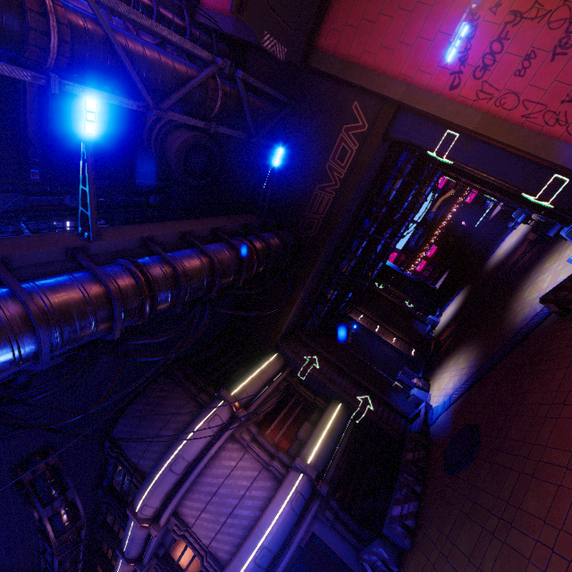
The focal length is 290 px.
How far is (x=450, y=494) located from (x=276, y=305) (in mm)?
11049

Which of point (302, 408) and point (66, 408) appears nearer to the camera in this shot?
point (66, 408)

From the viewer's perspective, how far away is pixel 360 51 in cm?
969

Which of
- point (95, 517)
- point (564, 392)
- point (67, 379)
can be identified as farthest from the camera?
point (95, 517)

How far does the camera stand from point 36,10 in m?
5.68

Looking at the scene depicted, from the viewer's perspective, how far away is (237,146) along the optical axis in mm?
15727

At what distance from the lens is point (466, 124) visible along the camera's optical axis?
871 centimetres

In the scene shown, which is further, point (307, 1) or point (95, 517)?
point (95, 517)

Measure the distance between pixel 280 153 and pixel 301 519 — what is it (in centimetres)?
1541

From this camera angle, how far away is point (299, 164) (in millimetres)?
13906

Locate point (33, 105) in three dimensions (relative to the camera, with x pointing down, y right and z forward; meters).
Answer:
(-17.93, -25.01, 28.33)

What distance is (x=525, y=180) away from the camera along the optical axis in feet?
33.1

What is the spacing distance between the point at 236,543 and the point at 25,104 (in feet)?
59.8

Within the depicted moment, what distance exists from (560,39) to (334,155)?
7.38 metres

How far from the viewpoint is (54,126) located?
1093 cm

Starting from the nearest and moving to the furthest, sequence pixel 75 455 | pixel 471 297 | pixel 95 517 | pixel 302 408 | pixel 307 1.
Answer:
pixel 307 1 < pixel 75 455 < pixel 302 408 < pixel 95 517 < pixel 471 297

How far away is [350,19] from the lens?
377 inches

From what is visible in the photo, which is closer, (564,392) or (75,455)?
(564,392)

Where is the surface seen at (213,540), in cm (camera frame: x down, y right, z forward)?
(1054, -302, 1186)

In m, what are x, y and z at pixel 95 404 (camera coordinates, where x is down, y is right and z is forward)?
(2.51, -4.04, 6.06)

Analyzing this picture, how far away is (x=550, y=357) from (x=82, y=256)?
48.2 ft

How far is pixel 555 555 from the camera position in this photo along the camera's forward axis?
582 centimetres

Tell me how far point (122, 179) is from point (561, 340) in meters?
19.5
